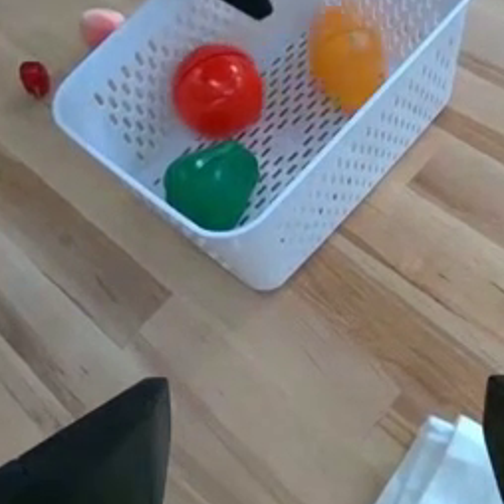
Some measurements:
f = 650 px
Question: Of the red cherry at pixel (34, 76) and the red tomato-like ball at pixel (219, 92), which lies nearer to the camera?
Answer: The red tomato-like ball, it seems.

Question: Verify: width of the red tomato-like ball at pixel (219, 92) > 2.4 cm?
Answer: yes

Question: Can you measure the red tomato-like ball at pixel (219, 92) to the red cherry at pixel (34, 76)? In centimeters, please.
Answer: About 16.6 cm.

